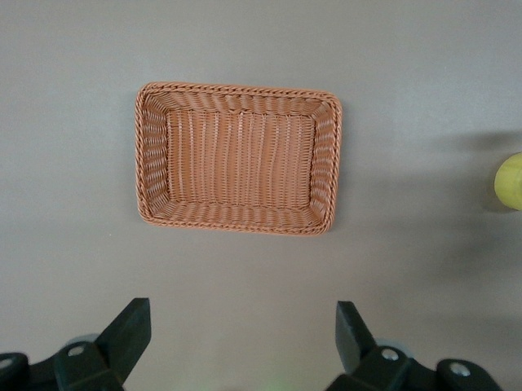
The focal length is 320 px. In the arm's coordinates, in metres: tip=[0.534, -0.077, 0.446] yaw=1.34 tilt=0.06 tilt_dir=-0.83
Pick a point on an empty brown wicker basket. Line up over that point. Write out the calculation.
Empty brown wicker basket: pixel (236, 90)
Where the gripper would land: (265, 200)
Error right in the picture ≈ -0.041 m
Error up in the picture ≈ 0.192 m
Picture right, in the arm's axes = (cos(yaw), sin(yaw)) = (cos(1.34), sin(1.34)) = (0.229, 0.973)
Picture up, in the arm's axes = (-sin(yaw), cos(yaw)) = (-0.973, 0.229)
Move = error right · picture right + error up · picture up = -0.041 · (0.229, 0.973) + 0.192 · (-0.973, 0.229) = (-0.196, 0.004) m
Target = tip + move = (0.534, -0.077) + (-0.196, 0.004) = (0.338, -0.073) m
Length of the move = √((-0.196)² + 0.004²) = 0.196 m
Lined up before the move (within 0.02 m)? 0.196 ≥ 0.02, so no
